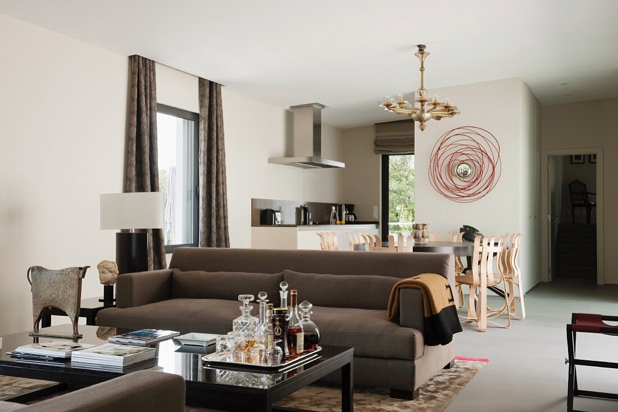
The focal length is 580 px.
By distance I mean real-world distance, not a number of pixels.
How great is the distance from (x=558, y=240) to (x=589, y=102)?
3.31 m

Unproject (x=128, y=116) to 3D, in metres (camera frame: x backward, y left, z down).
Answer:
(-6.05, 1.89, -0.94)

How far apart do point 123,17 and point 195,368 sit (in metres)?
3.67

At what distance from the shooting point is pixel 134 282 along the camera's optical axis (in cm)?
420

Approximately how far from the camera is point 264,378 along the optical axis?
2.23 meters

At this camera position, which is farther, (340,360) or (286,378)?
(340,360)

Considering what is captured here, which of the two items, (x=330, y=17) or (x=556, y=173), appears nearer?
(x=330, y=17)

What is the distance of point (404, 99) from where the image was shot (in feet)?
28.3

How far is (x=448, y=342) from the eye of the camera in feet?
10.9

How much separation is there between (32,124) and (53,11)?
974 mm

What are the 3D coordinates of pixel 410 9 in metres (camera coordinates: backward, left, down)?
(-4.95, -0.87, -1.68)

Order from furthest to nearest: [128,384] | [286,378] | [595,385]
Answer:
[595,385] → [286,378] → [128,384]

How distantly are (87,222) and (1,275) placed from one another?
97 cm

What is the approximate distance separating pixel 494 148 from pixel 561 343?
3.38 meters

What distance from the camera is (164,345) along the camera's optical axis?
2.87 meters

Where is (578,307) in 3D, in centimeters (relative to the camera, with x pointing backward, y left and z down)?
(-684, -318, 120)

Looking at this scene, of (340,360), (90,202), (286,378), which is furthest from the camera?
(90,202)

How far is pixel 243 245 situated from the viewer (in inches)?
316

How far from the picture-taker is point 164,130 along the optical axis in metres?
6.79

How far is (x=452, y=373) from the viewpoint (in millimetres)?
3848

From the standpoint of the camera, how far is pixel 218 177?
727 cm

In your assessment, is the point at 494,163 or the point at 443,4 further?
the point at 494,163

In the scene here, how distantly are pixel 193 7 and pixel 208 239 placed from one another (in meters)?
3.10
